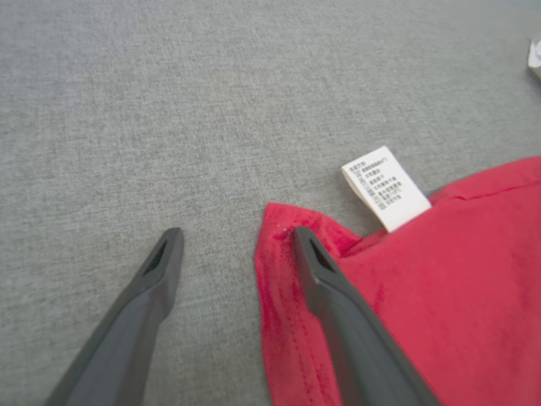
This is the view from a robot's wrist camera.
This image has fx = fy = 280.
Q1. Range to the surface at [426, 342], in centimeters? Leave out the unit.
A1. 10.6

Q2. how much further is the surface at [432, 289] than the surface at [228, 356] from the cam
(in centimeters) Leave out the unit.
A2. 2.1

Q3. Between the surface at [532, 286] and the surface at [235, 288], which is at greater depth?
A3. surface at [532, 286]

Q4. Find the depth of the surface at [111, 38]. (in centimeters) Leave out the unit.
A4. 12.8

